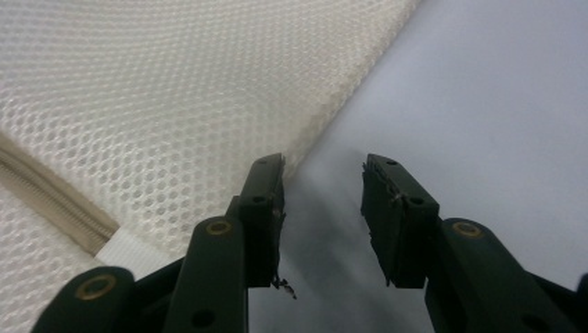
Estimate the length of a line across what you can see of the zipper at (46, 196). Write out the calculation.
Physical size ≈ 1.5 cm
Edges: (36, 210), (60, 180)
Size in pixels = √((60 - 36)² + (210 - 180)²) = 38 px
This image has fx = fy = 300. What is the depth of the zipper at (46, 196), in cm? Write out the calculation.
Depth = focal length · physical size / size in pixels = 300 · 1.5 / 38 = 11.8 cm
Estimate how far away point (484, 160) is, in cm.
13.3
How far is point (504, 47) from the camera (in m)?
0.159
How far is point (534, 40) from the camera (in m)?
0.162
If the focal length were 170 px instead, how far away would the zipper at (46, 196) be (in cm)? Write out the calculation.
Depth = focal length · physical size / size in pixels = 170 · 1.5 / 38 = 6.7 cm
